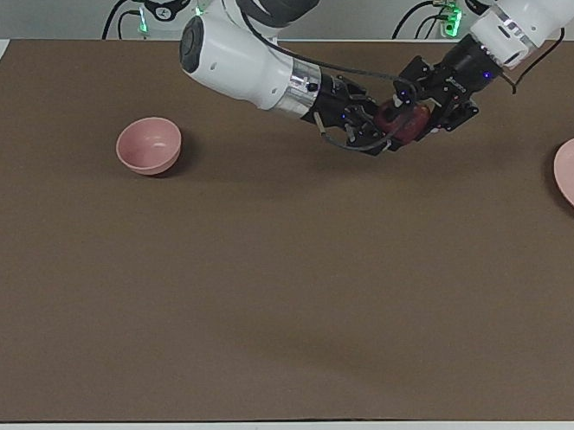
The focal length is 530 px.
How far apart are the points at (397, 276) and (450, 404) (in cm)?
20.8
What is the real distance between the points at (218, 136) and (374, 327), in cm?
48.0
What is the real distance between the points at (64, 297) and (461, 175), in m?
0.74
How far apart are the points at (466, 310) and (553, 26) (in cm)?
46.9
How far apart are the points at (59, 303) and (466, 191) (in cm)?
74.0
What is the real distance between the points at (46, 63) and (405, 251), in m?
0.88
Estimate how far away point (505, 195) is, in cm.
100.3
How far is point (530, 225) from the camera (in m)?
0.96
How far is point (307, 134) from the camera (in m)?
1.08
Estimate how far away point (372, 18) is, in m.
2.03
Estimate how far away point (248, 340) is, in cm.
83.5
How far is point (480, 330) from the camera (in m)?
0.86
